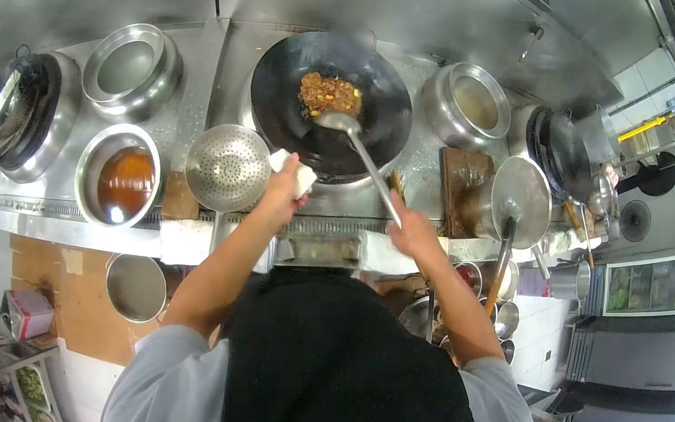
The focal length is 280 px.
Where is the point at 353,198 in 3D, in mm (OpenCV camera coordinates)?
(57, -43, 1004)

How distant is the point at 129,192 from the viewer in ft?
2.631

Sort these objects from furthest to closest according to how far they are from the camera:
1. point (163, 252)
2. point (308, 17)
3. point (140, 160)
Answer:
point (308, 17), point (140, 160), point (163, 252)

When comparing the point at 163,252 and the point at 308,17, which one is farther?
the point at 308,17

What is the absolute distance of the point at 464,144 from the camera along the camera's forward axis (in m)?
1.022

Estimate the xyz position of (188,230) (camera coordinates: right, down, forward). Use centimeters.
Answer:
(-39.8, 5.7, 67.6)

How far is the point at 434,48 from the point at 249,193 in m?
0.980

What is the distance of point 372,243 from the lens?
0.793m

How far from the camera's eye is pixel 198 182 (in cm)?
71.2

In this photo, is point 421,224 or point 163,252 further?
point 163,252

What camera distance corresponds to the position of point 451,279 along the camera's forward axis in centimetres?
46.5

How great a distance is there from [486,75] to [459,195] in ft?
1.769

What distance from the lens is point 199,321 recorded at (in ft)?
1.356

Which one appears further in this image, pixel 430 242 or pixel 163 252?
pixel 163 252

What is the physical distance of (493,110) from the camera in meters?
1.024

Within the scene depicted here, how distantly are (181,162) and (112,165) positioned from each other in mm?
271

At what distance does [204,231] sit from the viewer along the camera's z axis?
678 millimetres

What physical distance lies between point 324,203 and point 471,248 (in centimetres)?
55.4

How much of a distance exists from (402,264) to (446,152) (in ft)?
1.537

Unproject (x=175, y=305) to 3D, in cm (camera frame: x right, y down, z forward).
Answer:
(-27.1, 16.4, 39.9)

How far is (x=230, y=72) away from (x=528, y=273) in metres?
2.403

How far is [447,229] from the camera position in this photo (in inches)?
37.66

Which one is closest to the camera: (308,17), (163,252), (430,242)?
(430,242)
